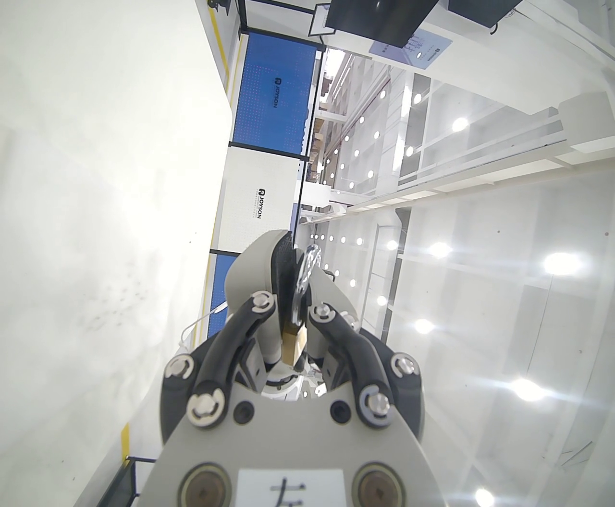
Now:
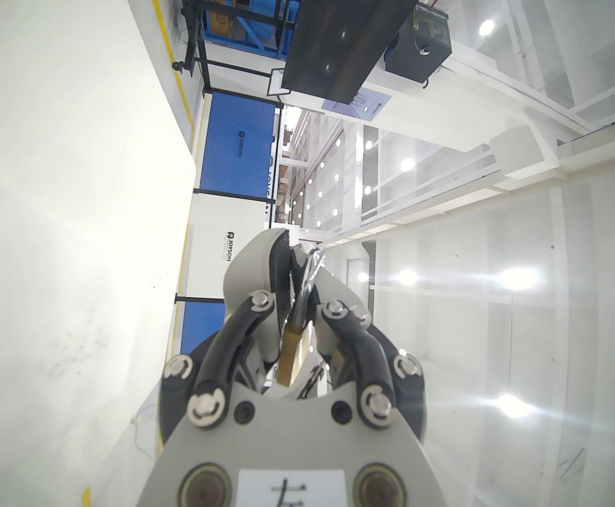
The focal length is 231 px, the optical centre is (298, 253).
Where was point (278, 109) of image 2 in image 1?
[320, 53]
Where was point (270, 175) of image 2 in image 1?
[305, 129]
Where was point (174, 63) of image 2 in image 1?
[209, 0]
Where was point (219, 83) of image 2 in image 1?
[256, 22]
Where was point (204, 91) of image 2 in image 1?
[240, 31]
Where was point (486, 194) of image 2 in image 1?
[545, 166]
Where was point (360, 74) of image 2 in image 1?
[417, 13]
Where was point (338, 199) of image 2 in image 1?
[376, 159]
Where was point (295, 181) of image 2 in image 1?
[330, 137]
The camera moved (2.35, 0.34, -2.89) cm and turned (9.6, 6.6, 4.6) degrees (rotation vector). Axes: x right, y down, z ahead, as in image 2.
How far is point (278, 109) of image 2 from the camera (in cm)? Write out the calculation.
In image 1: (320, 53)
Lens distortion: too large to triangulate
Depth by eye: about 325.8 cm
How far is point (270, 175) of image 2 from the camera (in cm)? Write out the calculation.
In image 1: (305, 129)
Lens distortion: small
With the camera's turn undone = (305, 129) rotated by (-9.6, -6.6, -4.6) degrees = (271, 176)
Parallax in x = 271 - 270 = 1 px, too small to triangulate
Depth by eye: about 320.8 cm
